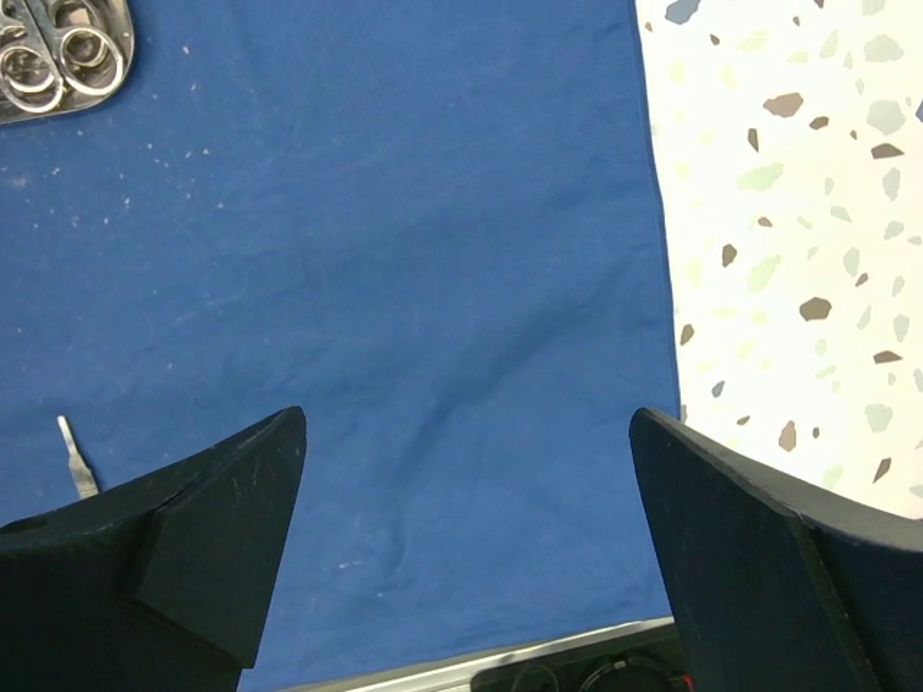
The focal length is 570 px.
how much distance between gripper fingers and the scissors near (x=52, y=54)
Reply in plain English.
=> roughly 25.9 centimetres
